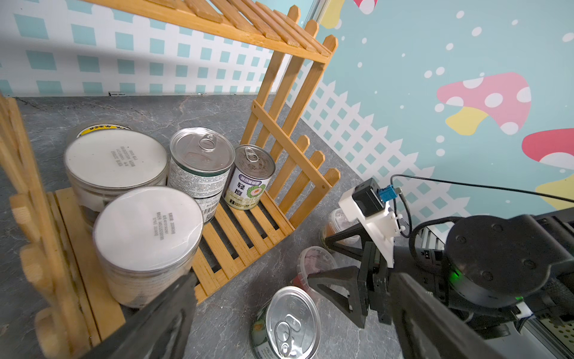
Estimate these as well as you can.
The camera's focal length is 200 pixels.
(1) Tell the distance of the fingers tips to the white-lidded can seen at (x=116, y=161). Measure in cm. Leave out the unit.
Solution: 22.2
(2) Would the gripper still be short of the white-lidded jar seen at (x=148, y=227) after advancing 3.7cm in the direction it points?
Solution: yep
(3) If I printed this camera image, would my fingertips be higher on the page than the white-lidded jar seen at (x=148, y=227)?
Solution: nope
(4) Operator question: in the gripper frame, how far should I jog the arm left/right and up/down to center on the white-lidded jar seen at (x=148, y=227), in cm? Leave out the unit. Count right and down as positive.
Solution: (-12.8, 3.4)
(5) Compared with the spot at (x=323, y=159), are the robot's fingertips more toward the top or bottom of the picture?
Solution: bottom
